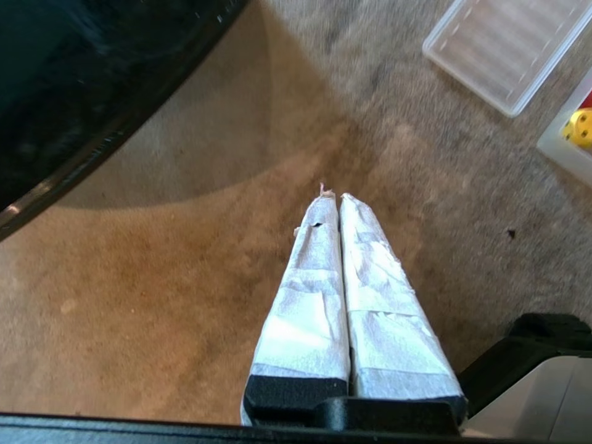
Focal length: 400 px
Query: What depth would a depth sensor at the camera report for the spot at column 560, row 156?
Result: 0.618m.
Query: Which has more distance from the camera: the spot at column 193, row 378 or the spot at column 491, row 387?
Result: The spot at column 193, row 378.
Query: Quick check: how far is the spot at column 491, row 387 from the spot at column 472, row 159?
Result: 0.372m.
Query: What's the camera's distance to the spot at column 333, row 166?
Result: 0.640m.
